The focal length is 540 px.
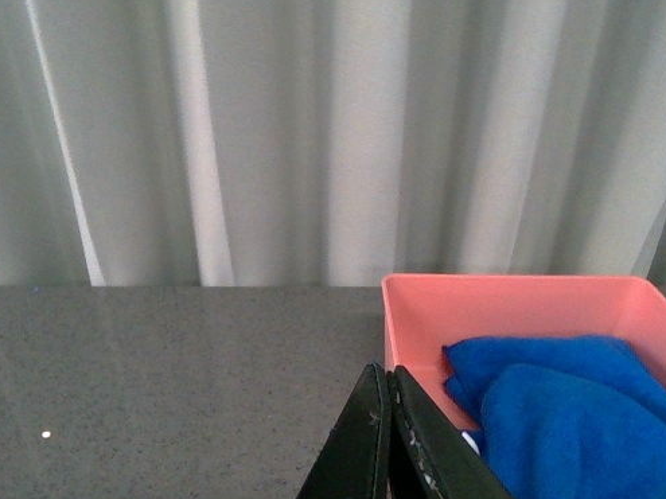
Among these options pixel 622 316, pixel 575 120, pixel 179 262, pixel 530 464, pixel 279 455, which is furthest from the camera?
pixel 179 262

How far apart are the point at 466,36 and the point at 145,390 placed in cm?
48.2

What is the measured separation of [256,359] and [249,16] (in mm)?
343

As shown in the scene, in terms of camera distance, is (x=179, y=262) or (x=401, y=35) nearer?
(x=401, y=35)

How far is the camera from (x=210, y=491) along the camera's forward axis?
1.322ft

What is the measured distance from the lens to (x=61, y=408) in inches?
18.81

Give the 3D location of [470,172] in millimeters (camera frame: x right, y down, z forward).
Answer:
(160, -89, 628)

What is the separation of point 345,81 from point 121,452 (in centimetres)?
41.1

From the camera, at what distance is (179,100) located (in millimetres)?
572

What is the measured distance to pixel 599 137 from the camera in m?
0.615

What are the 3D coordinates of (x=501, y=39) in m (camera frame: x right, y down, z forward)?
(0.170, -0.213, 0.546)

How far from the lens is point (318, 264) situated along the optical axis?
70.4 cm

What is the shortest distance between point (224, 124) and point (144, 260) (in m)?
0.220

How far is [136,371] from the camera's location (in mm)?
525

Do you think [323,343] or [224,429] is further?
[323,343]

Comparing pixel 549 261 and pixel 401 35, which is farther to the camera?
pixel 549 261

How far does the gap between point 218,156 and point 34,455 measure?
0.332 metres

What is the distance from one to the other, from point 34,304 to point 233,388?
29.1cm

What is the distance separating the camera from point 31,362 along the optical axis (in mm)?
533

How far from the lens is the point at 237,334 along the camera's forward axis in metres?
0.585

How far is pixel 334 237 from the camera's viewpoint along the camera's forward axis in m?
0.662

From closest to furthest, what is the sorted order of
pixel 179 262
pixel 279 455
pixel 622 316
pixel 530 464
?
pixel 530 464 < pixel 279 455 < pixel 622 316 < pixel 179 262

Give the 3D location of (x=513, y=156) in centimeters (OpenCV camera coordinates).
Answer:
(19.8, -10.2, 59.3)
